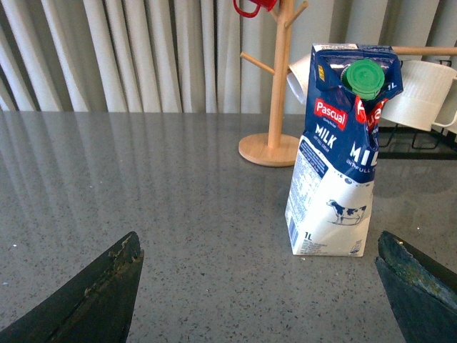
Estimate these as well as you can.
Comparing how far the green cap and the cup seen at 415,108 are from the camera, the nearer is the green cap.
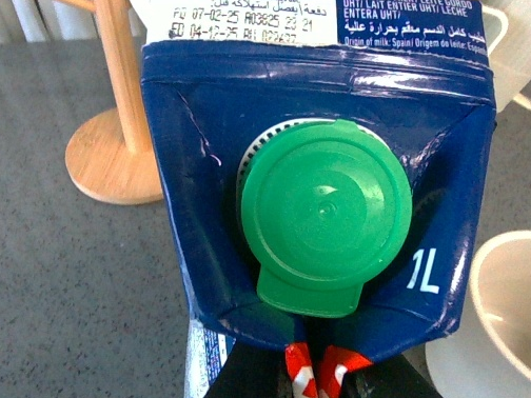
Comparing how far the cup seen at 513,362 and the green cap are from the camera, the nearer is the green cap.
